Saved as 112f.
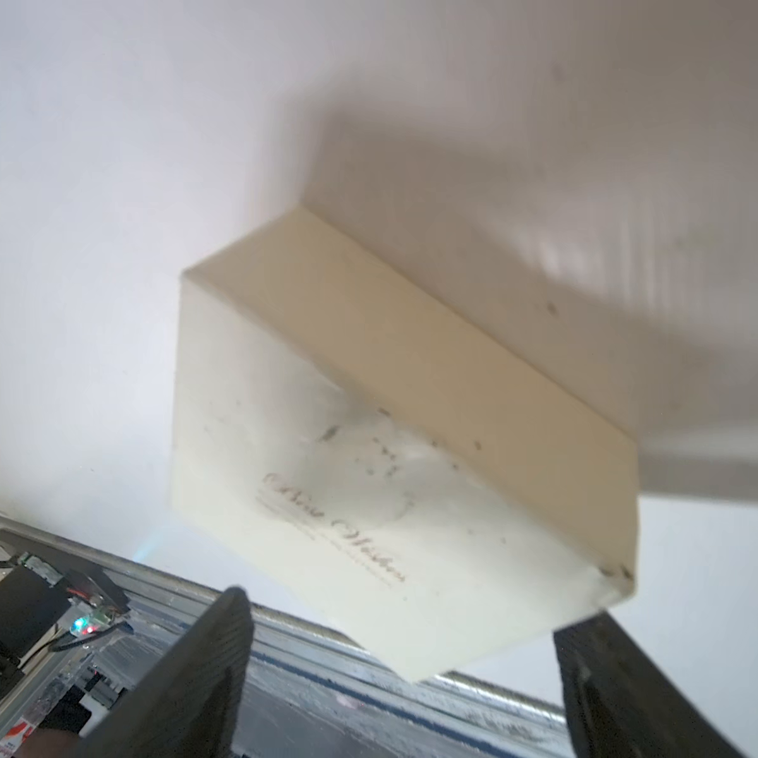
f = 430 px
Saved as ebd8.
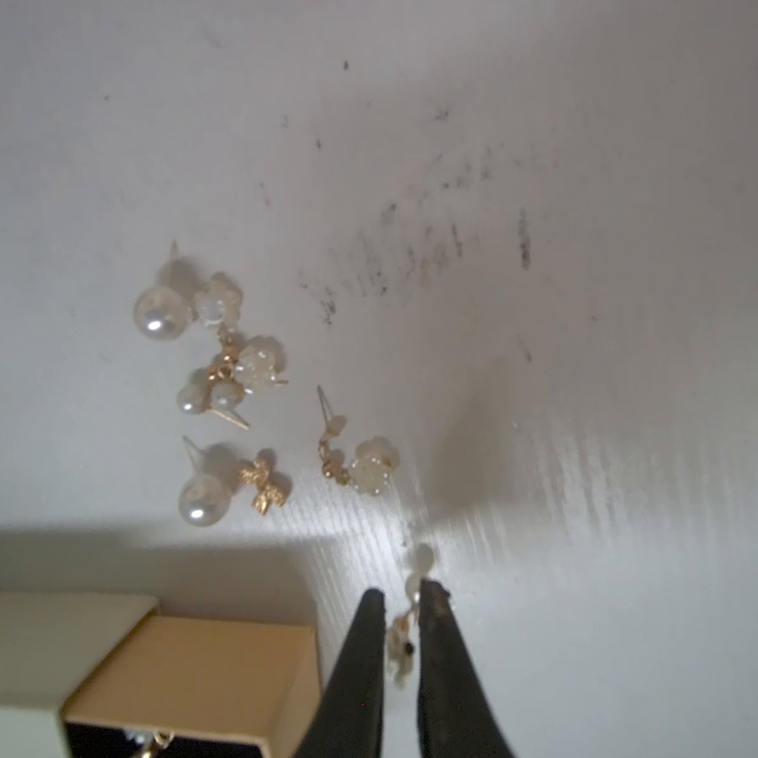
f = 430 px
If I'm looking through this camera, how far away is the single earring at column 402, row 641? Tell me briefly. The depth is 4.9 inches.
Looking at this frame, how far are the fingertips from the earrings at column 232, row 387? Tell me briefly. I'd put it at 2.6 inches.
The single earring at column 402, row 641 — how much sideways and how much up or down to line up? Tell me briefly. The offset is 0.1 inches right and 1.3 inches down.
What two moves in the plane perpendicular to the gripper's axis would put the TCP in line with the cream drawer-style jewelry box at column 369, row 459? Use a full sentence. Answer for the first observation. Move 0.2 inches left and 1.6 inches up to align with the cream drawer-style jewelry box at column 369, row 459.
